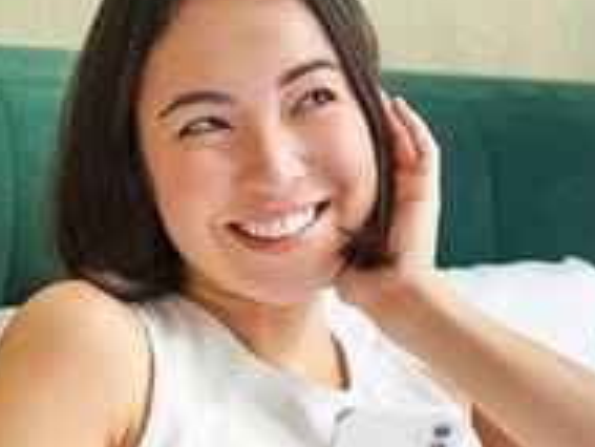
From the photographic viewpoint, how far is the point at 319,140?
1612 millimetres

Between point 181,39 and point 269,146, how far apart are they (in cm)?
9

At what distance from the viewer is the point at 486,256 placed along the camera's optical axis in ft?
6.91

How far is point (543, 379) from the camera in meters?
1.67

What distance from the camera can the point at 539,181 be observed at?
2.14 m

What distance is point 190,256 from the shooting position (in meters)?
1.61

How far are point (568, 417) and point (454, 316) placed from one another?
0.34ft

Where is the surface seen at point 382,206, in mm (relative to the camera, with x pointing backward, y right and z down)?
(-1667, 57, -12)

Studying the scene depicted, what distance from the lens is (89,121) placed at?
1.63 m

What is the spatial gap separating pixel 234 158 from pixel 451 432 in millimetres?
286

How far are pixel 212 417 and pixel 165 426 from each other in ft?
0.13

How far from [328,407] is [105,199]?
0.20m

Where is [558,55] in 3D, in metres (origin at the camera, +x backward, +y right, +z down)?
(-2.42, 0.25, -0.17)

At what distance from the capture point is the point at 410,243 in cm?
168

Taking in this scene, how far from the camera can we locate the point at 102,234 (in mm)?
1641

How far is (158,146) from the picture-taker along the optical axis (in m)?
1.60

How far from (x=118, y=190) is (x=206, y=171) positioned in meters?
0.08

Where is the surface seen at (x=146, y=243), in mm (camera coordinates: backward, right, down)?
(-1643, -96, 13)
